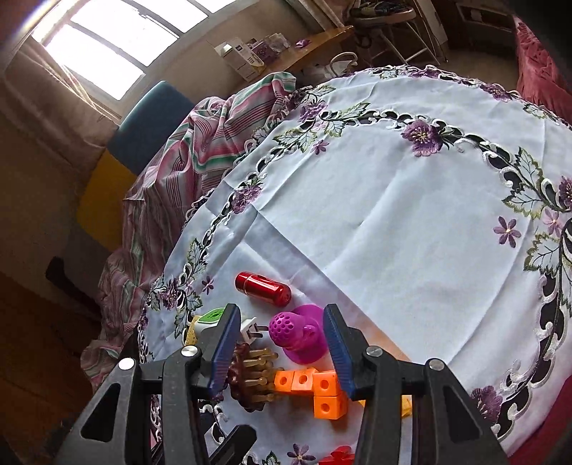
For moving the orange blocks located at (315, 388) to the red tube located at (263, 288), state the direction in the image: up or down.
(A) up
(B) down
(A) up

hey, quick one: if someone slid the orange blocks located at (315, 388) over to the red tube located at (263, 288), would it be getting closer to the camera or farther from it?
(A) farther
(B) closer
(A) farther

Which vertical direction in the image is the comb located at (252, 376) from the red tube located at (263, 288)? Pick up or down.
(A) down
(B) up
(A) down

